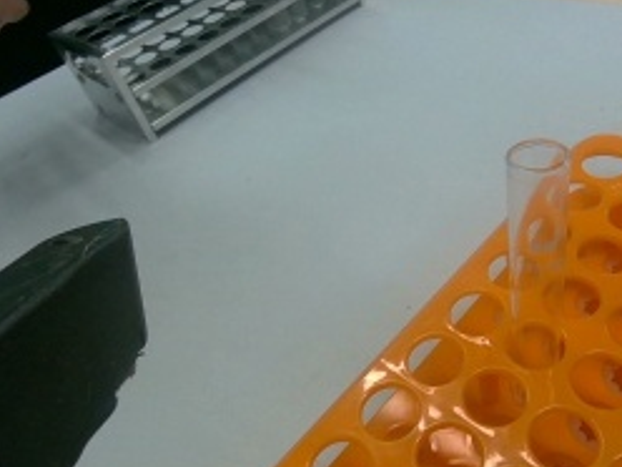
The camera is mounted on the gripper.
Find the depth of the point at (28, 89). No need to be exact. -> 59 centimetres
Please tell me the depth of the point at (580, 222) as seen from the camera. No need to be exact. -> 19 centimetres
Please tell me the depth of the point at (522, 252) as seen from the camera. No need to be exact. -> 14 centimetres
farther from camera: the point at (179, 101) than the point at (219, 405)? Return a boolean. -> True
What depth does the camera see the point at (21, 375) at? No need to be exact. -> 6 centimetres
